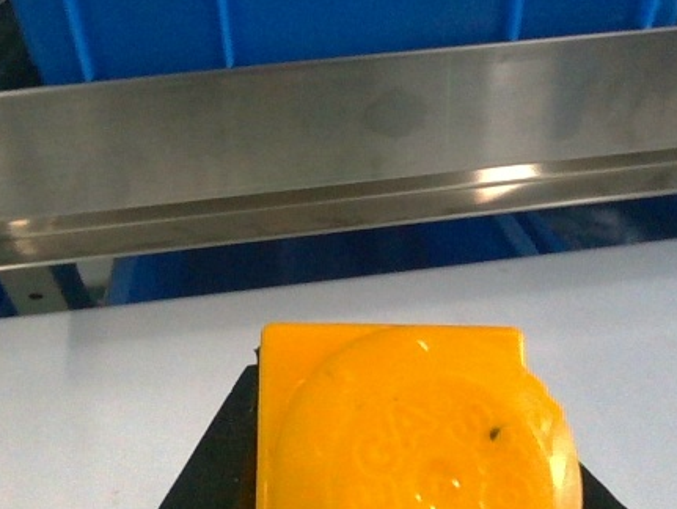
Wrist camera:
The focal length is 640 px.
Give me the range from the camera to the yellow block at [417, 473]. 6.3 centimeters
Please determine whether the surface at [674, 137] is closer to the camera than the surface at [311, 418]. Reply YES or NO. NO
the depth at the surface at [657, 297]? 43.0 centimeters
So which is further, the surface at [390, 424] or the surface at [636, 417]? The surface at [636, 417]
